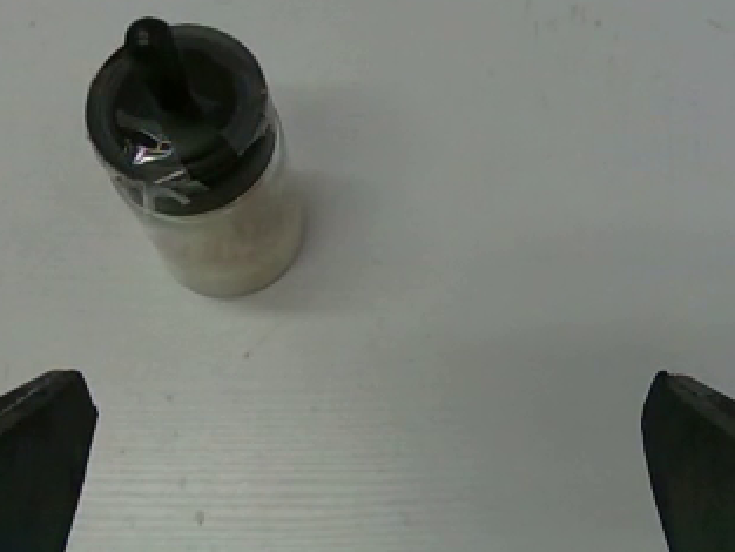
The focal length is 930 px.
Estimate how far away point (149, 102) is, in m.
0.300
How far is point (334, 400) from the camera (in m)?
0.376
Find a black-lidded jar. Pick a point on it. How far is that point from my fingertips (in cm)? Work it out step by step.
Where the fingertips would meet: pixel (360, 391), depth ≈ 14.9 cm
Black-lidded jar: pixel (189, 172), depth ≈ 29.5 cm
Ahead = object depth - fingertip depth = 29.5 - 14.9 = 14.6 cm
Right of the fingertips ≈ -5.5 cm
Down from the fingertips ≈ -4.9 cm
Total distance = sqrt(ahead^2 + right^2 + down^2) = sqrt(14.6^2 + (-5.5)^2 + (-4.9)^2) = 16.4 cm
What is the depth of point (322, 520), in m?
0.359
